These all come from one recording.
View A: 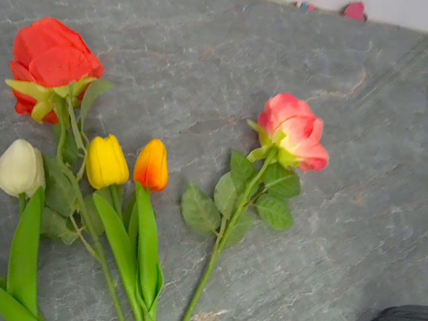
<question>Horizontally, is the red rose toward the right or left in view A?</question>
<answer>left</answer>
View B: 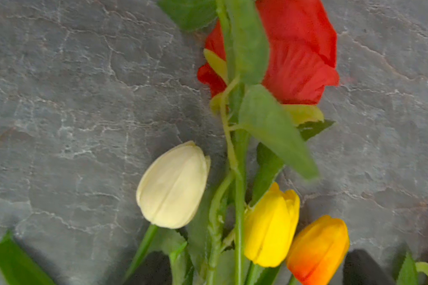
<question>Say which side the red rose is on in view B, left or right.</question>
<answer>right</answer>
